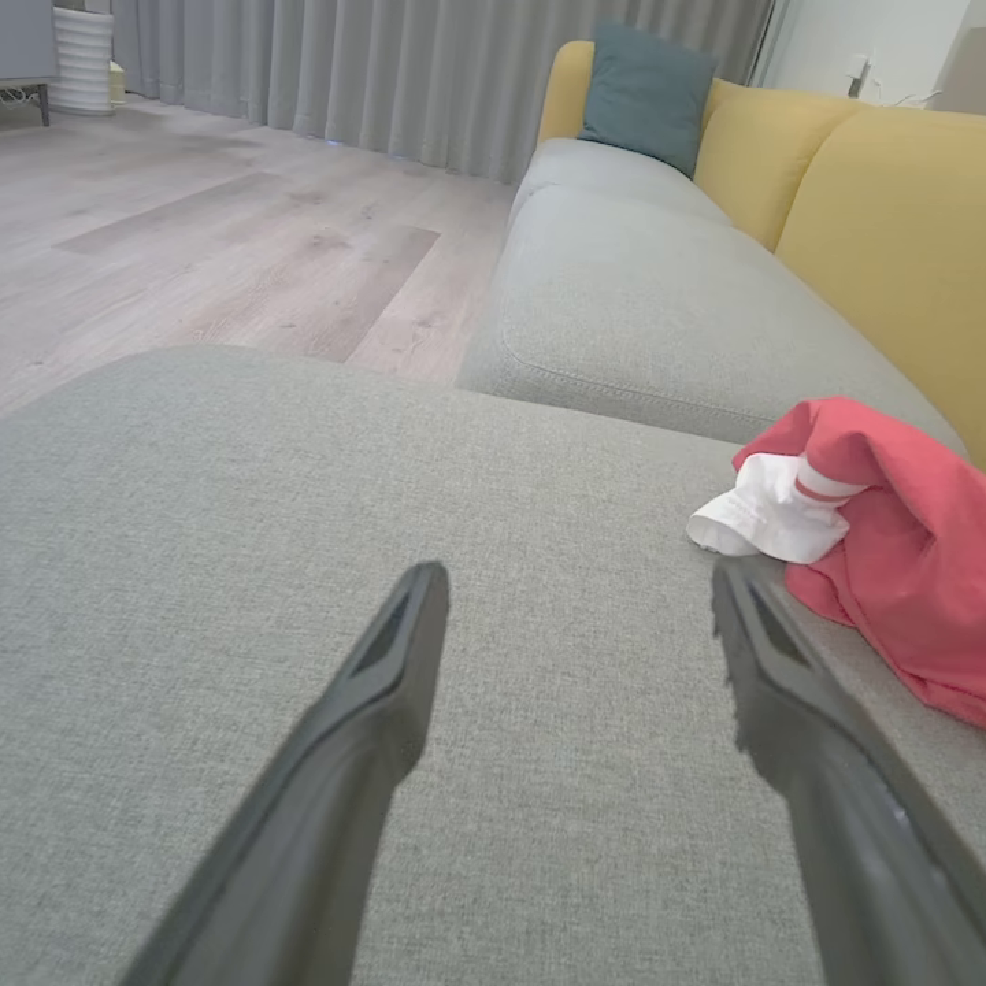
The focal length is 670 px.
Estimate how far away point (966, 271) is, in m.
0.867
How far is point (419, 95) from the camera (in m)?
3.248
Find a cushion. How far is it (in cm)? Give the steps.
Location: (652, 77)
Edges: (591, 79), (701, 116)
Size in the image = sqrt((701 - 591)**2 + (116 - 79)**2) = 116 px
Real size ~ 43.2 cm
Depth = focal length * real size / size in the image = 670 * 43.2 / 116 = 249.5 cm
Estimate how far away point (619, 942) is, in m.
0.193
